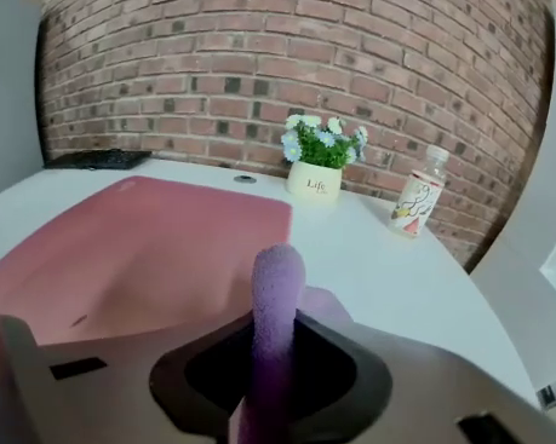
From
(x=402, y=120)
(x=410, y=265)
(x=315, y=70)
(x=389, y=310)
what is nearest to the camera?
(x=389, y=310)

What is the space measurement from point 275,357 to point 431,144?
26.23 inches

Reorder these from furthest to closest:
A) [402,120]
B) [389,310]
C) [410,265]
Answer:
[402,120] → [410,265] → [389,310]

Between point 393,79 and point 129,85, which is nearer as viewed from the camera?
point 393,79

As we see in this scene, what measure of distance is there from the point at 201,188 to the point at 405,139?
0.565 m

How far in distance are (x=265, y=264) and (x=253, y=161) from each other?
468 millimetres

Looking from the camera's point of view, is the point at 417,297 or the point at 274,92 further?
the point at 274,92

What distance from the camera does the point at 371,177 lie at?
514 mm

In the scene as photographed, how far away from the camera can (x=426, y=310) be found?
0.184m

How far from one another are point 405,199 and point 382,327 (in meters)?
0.253

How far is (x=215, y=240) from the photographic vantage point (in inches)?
9.47

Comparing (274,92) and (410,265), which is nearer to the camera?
(410,265)

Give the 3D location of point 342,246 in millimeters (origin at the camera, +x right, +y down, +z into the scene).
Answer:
(101, 38, 277)

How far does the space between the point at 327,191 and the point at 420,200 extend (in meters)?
0.189

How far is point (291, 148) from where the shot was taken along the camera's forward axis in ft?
1.094

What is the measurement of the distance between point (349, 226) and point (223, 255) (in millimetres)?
235

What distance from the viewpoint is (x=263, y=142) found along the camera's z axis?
1.606 feet

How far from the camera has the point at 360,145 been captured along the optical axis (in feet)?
1.095

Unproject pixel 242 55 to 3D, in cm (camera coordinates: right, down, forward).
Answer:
(-9.0, -43.1, 36.9)

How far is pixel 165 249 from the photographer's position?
0.208 metres

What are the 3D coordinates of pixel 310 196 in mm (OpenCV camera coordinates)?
(73, -56, 400)

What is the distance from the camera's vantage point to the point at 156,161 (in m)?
0.495

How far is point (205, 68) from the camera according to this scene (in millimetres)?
387
